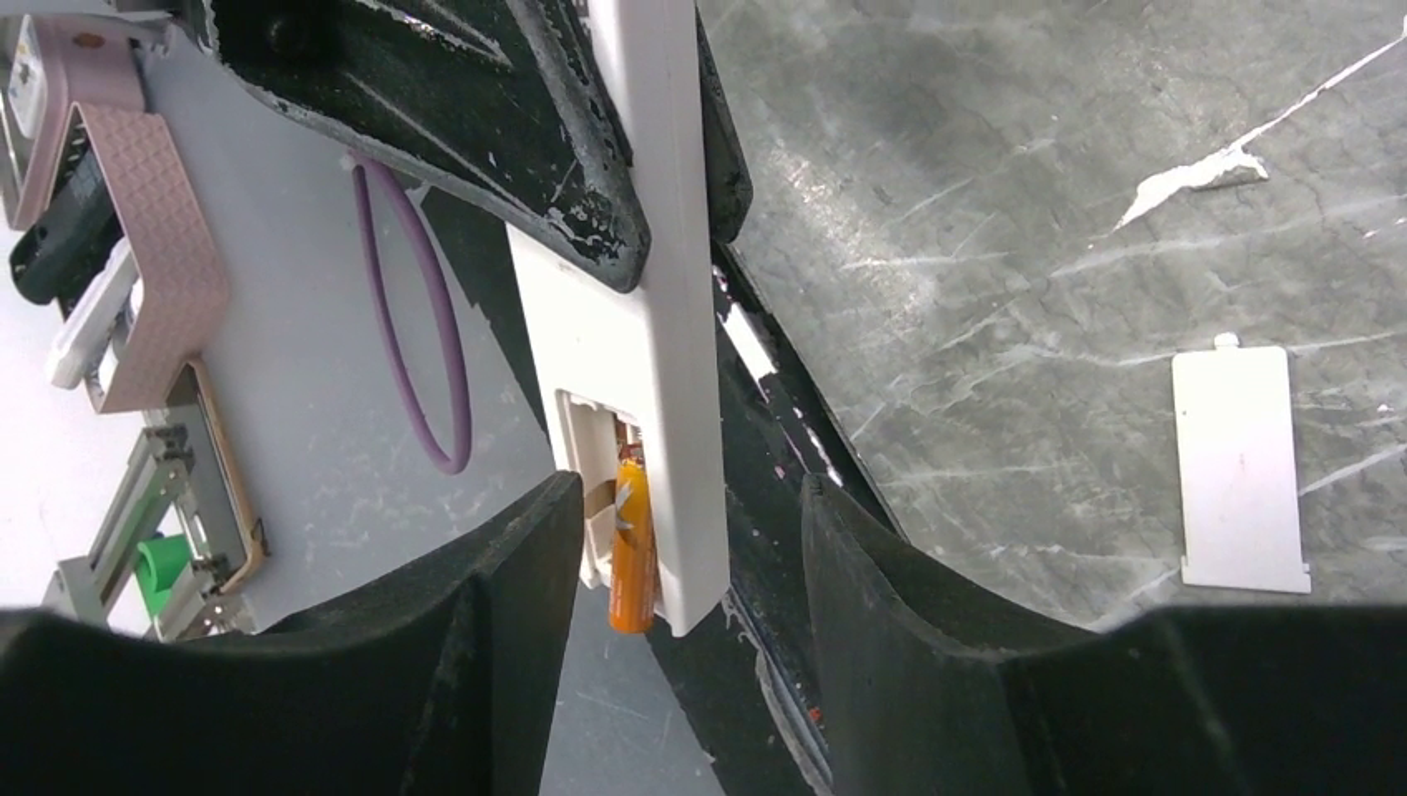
What distance is the remote control at (664, 332) from the camera at in centimetres?
Looks like 12.7 centimeters.
How long is the white battery cover at (1241, 470) in actual size in centimetres?
Roughly 6.5 centimeters at its longest.
From this vantage point, how far off is the white battery cover at (1241, 470) in centimetres?
Maybe 17.8 centimeters.
Give me the range from the camera to the orange battery at (631, 548). Measure in centimetres.
Roughly 15.5 centimeters.
